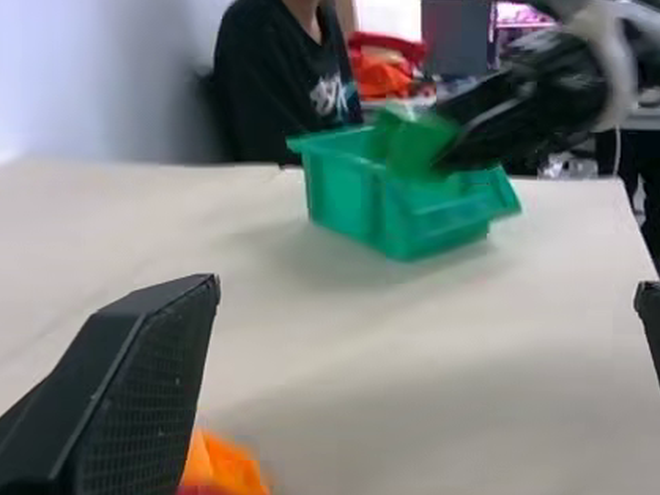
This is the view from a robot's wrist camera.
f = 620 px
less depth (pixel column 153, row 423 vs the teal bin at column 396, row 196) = Pixel column 153, row 423
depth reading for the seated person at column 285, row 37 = 1.02 meters
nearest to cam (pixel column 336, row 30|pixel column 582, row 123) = Pixel column 582, row 123
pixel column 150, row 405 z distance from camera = 0.07 meters
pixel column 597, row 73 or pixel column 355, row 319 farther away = Pixel column 355, row 319
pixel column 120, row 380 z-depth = 0.07 meters
